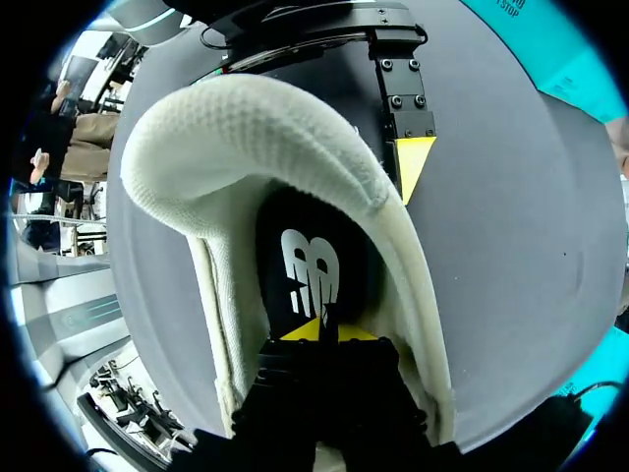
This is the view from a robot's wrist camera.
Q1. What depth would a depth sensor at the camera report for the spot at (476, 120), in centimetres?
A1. 10.7

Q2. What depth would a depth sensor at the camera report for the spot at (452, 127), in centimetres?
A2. 11.2

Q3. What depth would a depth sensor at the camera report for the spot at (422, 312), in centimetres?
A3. 7.2

